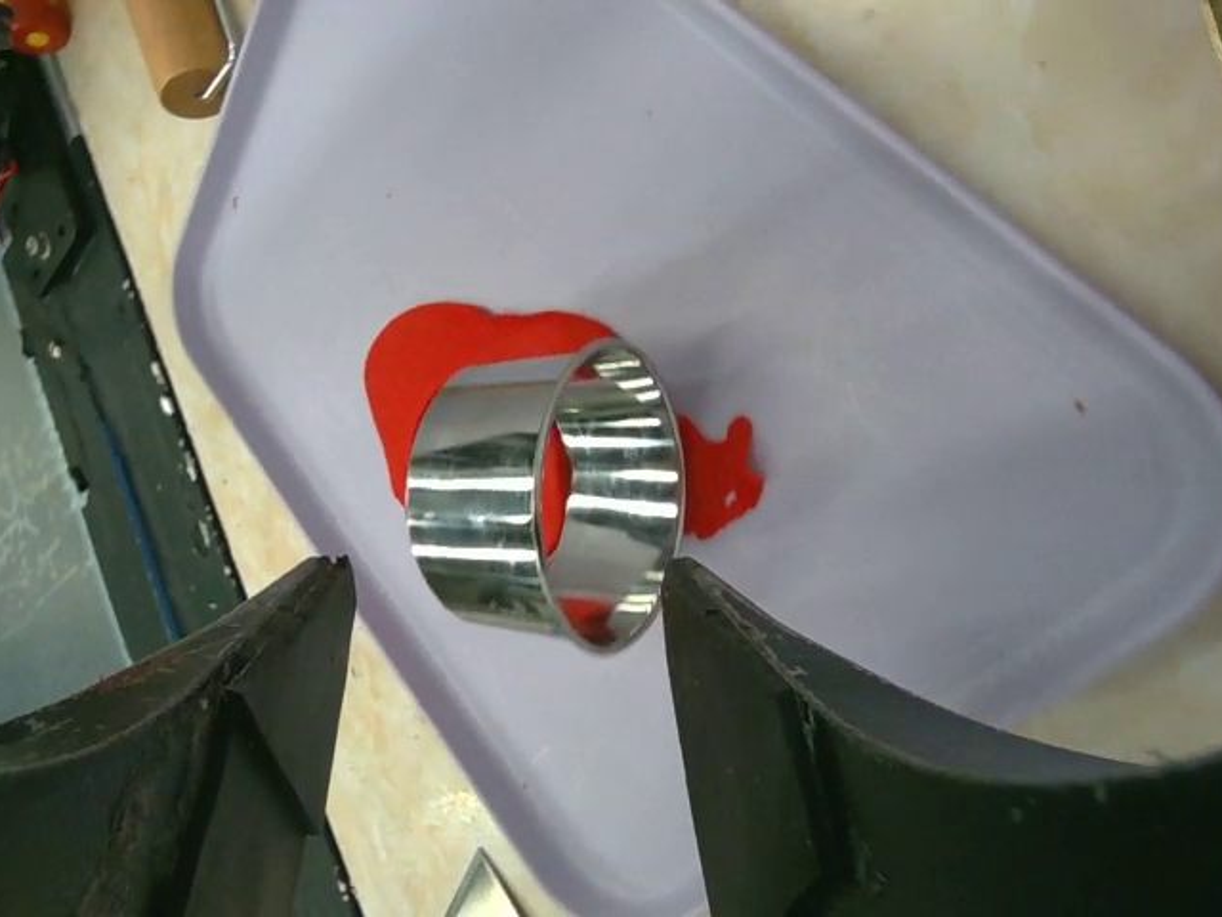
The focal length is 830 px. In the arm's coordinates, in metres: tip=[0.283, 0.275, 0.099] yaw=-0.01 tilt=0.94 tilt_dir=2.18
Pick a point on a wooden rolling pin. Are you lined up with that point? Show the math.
Wooden rolling pin: pixel (182, 48)
Spot straight below the gripper: (709, 504)
Gap right in the image: about -0.200 m
Gap up in the image: about 0.145 m
Image right, in the arm's axes = (cos(yaw), sin(yaw)) = (cos(-0.01), sin(-0.01)) = (1.000, -0.010)
Image up, in the arm's axes = (-sin(yaw), cos(yaw)) = (0.010, 1.000)
Move = gap right * image right + gap up * image up = -0.200 * (1.000, -0.010) + 0.145 * (0.010, 1.000) = (-0.199, 0.147) m
Goal = tip + move = (0.283, 0.275) + (-0.199, 0.147) = (0.084, 0.422) m
Distance to move = sqrt((-0.199)^2 + 0.147^2) = 0.247 m
Lined up (within 0.02 m)? 0.247 >= 0.02, so no
